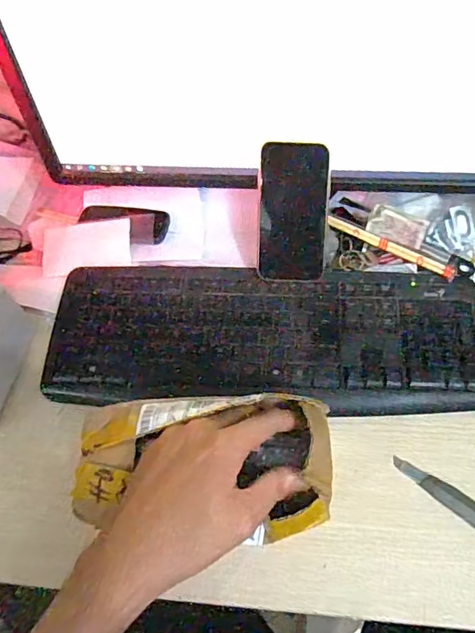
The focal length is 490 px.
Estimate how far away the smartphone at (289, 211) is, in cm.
52.0
